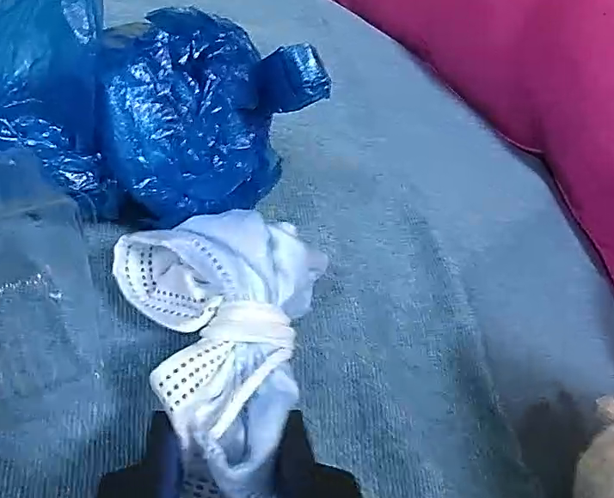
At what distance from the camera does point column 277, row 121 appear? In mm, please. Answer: 239mm
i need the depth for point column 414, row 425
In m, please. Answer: 0.154m
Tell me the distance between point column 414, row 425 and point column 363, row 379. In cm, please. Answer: 2.2cm
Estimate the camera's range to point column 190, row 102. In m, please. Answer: 0.131m
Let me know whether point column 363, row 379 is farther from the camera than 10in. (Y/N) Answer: N
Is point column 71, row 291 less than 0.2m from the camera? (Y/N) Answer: Y
